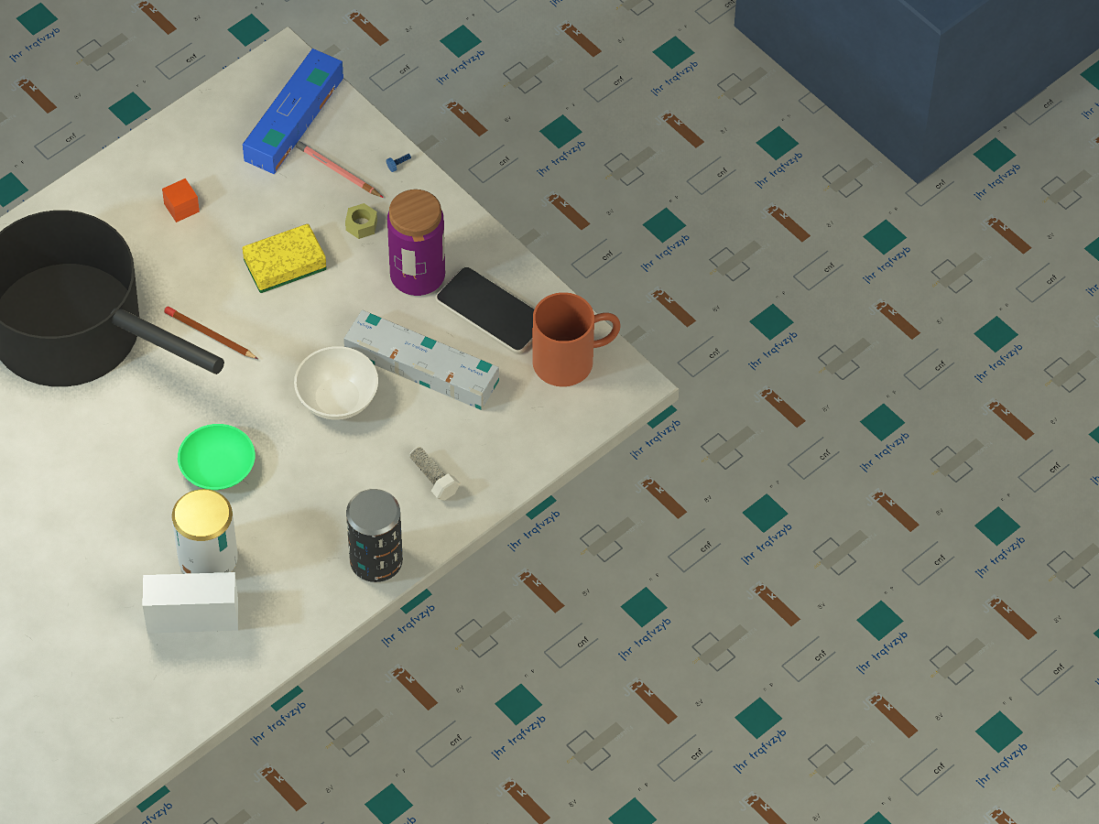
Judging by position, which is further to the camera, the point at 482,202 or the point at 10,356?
the point at 482,202

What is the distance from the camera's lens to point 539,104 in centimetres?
576.7

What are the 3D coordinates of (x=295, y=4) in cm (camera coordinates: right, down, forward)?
(-41.1, -66.0, 587.4)

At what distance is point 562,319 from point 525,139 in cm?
110.5

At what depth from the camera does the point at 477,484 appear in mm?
4585

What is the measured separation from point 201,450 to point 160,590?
0.820ft

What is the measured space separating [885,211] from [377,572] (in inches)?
58.22

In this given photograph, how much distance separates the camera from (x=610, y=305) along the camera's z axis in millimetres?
5558

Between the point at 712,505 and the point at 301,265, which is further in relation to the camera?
the point at 712,505

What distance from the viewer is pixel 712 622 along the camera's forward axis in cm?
525.7

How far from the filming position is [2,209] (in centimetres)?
564.7

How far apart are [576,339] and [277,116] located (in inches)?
22.25

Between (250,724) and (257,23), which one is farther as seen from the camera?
(257,23)

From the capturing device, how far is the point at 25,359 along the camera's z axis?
181.81 inches

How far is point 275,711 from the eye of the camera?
5.171 metres

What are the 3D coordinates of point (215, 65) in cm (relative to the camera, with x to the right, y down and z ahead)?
(-53.3, -55.4, 580.4)

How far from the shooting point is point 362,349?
15.303 feet
